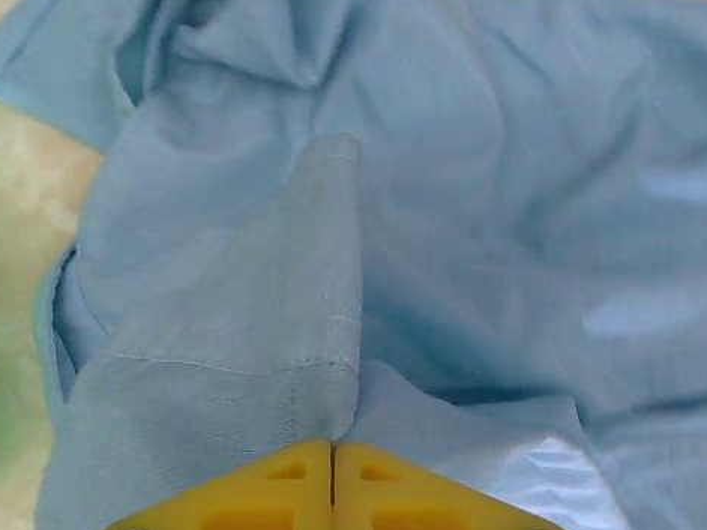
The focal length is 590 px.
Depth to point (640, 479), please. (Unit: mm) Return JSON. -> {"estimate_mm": 289}
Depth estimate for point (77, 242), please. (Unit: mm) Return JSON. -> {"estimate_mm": 275}
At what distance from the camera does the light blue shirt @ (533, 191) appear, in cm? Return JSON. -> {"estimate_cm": 30.4}
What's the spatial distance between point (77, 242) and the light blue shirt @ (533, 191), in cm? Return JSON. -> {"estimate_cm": 22.7}
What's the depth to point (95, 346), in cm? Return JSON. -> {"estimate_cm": 29.0}
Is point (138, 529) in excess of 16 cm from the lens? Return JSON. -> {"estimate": false}
